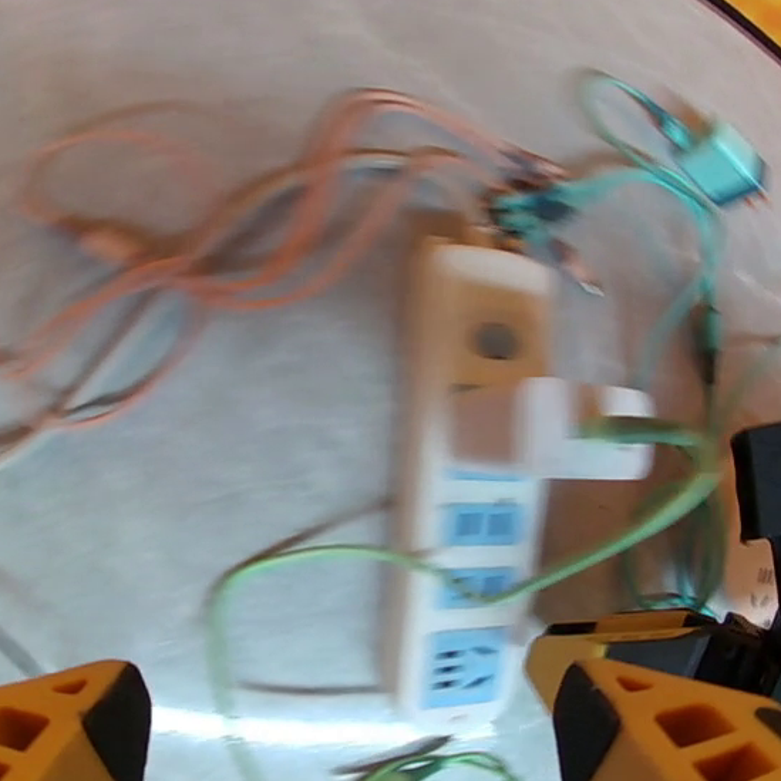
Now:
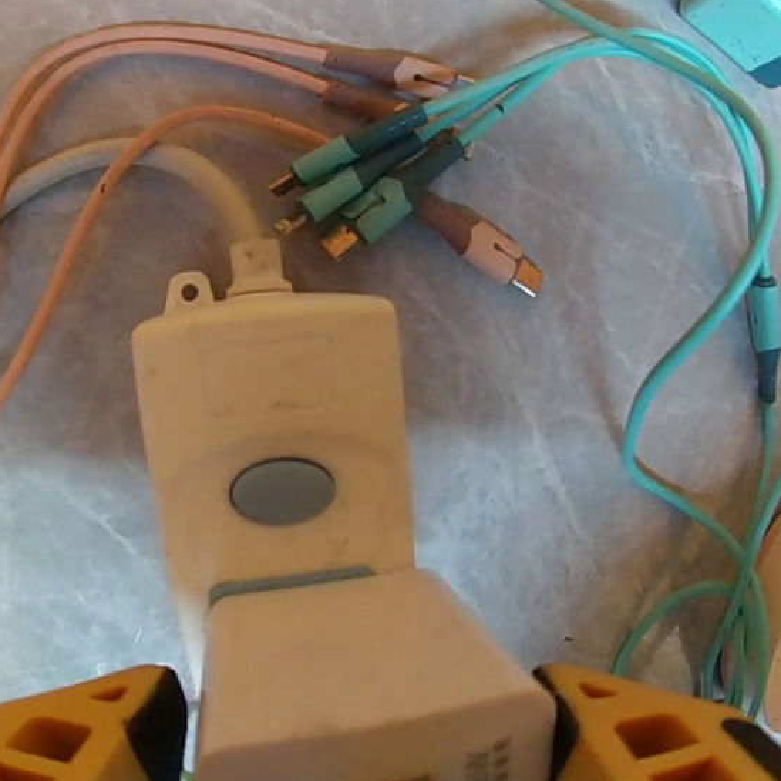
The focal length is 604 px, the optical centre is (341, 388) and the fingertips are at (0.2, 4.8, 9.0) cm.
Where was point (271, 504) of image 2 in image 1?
[488, 347]
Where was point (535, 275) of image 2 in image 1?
[597, 285]
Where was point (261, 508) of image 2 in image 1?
[482, 348]
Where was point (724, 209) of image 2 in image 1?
[688, 272]
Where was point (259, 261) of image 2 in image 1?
[483, 237]
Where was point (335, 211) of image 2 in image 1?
[513, 227]
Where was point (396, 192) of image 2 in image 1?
[540, 226]
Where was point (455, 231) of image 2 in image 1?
[564, 253]
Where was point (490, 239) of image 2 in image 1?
[578, 262]
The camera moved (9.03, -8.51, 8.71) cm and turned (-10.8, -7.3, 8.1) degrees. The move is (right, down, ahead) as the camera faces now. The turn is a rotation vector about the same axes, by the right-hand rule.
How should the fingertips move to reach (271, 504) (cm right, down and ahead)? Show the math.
Same point in image 1: (488, 347)
Lens distortion: small
With the camera's turn undone = (488, 347) rotated by (10.8, 7.3, -8.1) degrees = (563, 198)
Parallax in y = 198 − 504 = -306 px
Pixels from centre = 198 − 388 = -190 px
Depth = (focal length × move down − pixels from centre × move ahead) / parallax = (604 × (-8.51) − (-190) × 8.71) / (-306) = (-5140.04 − (-1654.9)) / (-306) = -3485.14 / (-306) = 11.4 cm
Right of the camera = (x − centre x) × depth / focal length = (271 − 341) × 11.4 / 604 = -1.3 cm
Down from the camera = (y − centre y) × depth / focal length = (504 − 388) × 11.4 / 604 = 2.2 cm
Offset = (right, down, depth) − fingertips = (-1.3, 2.2, 11.4) − (0.2, 4.8, 9.0) = (-1.5, -2.6, 2.4) cm
Between the fingers? no
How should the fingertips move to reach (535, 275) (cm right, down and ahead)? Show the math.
Same point in image 1: (597, 285)
Lens distortion: too large to triangulate
Estimated depth ≈ 13.0 cm
Right of the camera ≈ 4.4 cm
Down from the camera ≈ -2.6 cm
Offset = (right, down, depth) − fingertips = (4.4, -2.6, 13.0) − (0.2, 4.8, 9.0) = (4.2, -7.4, 4.0) cm
Between the fingers? no
